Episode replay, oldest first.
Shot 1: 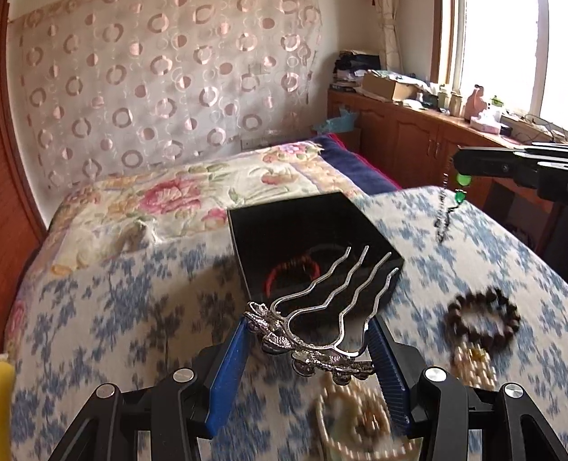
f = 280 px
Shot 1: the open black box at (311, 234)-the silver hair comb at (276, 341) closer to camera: the silver hair comb
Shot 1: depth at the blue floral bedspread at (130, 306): 25 centimetres
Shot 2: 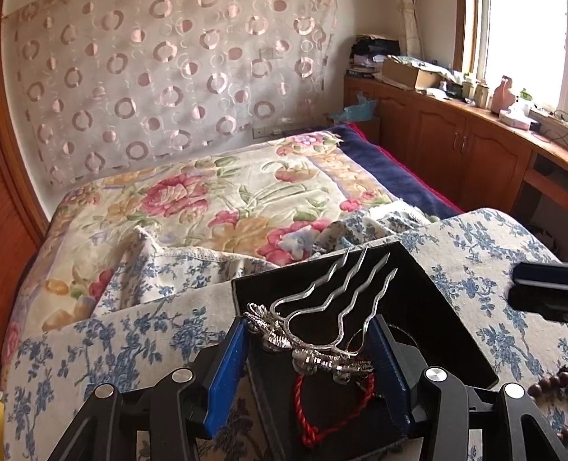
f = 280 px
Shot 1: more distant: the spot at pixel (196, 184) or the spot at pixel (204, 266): the spot at pixel (196, 184)
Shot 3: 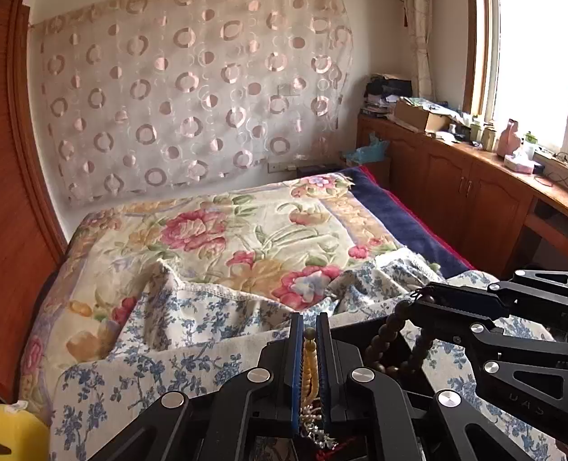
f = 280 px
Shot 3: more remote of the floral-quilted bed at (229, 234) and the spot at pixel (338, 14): the spot at pixel (338, 14)
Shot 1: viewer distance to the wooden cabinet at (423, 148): 140 centimetres
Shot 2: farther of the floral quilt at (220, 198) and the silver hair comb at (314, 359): the floral quilt
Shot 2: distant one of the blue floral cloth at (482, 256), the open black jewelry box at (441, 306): the blue floral cloth
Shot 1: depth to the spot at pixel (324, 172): 119 centimetres
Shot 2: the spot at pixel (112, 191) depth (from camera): 102 centimetres
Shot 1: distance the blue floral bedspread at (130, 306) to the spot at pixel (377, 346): 25 centimetres
